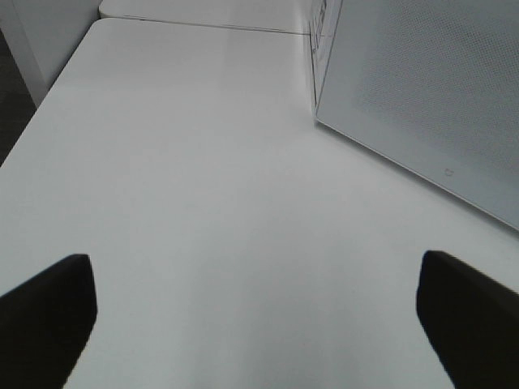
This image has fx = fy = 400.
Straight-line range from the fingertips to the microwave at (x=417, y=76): 330 mm.
